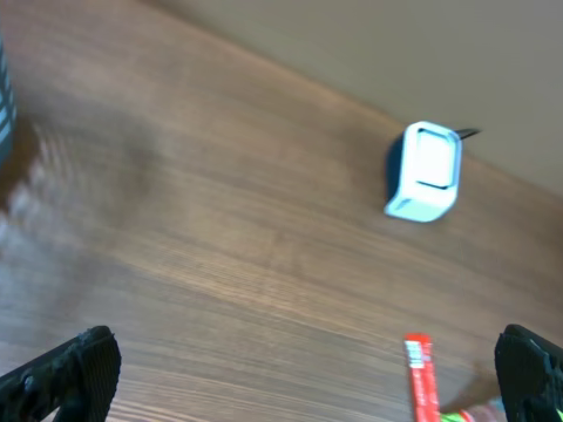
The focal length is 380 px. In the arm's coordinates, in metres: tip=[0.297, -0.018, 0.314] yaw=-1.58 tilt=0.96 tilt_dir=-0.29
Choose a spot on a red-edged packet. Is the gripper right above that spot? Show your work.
Red-edged packet: at (416, 340)
Where the gripper would land: (183, 381)
Error right in the image ≈ 0.284 m
Error up in the image ≈ 0.054 m
Image right, in the arm's axes = (cos(yaw), sin(yaw)) = (cos(-1.58), sin(-1.58)) = (-0.009, -1.000)
Image up, in the arm's axes = (-sin(yaw), cos(yaw)) = (1.000, -0.009)
Move = error right · image right + error up · image up = 0.284 · (-0.009, -1.000) + 0.054 · (1.000, -0.009) = (0.051, -0.284) m
Goal = tip + move = (0.297, -0.018) + (0.051, -0.284) = (0.348, -0.302) m
Length of the move = √(0.051² + (-0.284)²) = 0.289 m
Lined up (within 0.02 m)? 0.289 ≥ 0.02, so no
